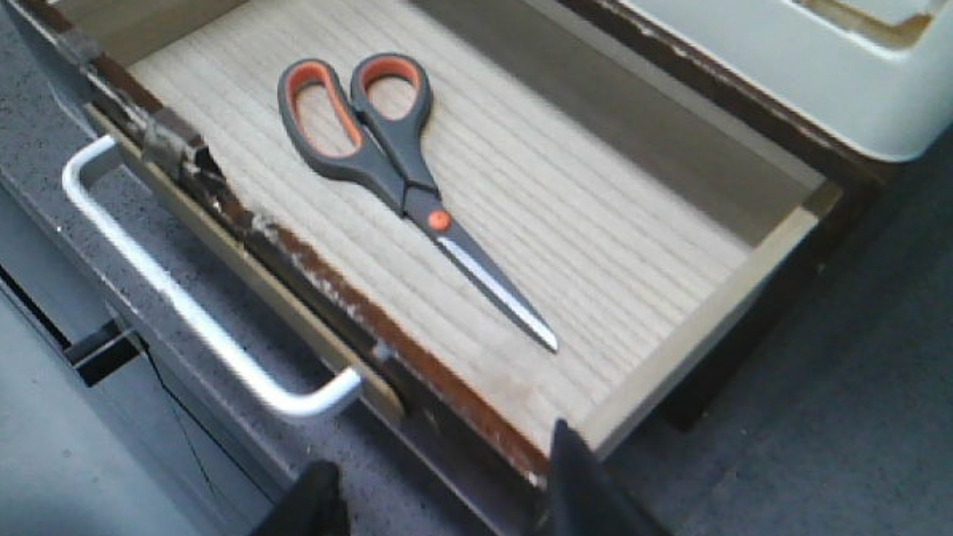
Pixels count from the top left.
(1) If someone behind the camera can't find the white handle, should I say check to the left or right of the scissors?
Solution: Left
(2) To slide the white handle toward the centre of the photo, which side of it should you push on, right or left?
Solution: Left
